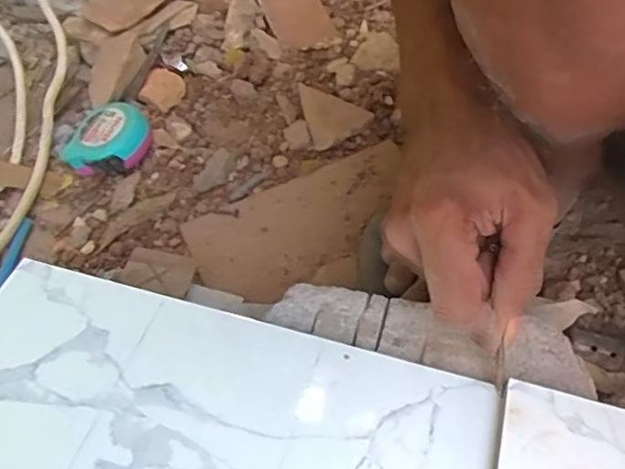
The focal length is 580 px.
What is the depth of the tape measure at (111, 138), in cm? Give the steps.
Opposite edges: (62, 146), (151, 146)
Actual size ≈ 7.8 cm
Size in pixels = 151 - 62 = 89 px
Depth = focal length * actual size / size in pixels = 580 * 7.8 / 89 = 50.8 cm
